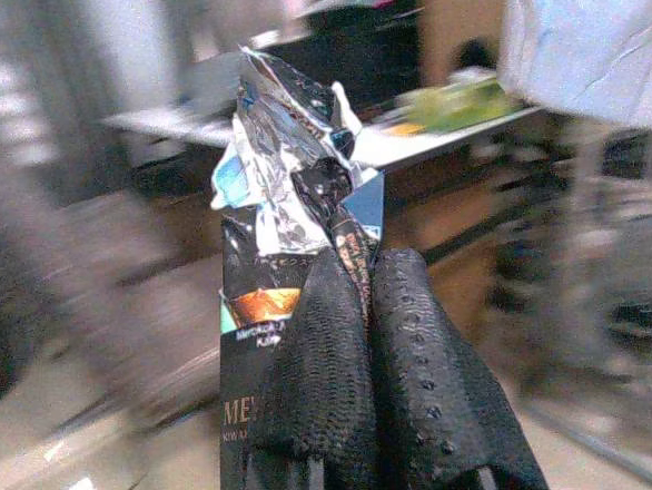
The surface at (323, 331) vs the crumpled foil wrapper, which is nearer the lens?

The surface at (323, 331)

How far apart are the surface at (650, 369) and the surface at (274, 335) in real space, point to point, in centimeters?

Approximately 104.1 cm

Distance from camera to the surface at (631, 264): does it exceed 40 cm? Yes or no?

Yes

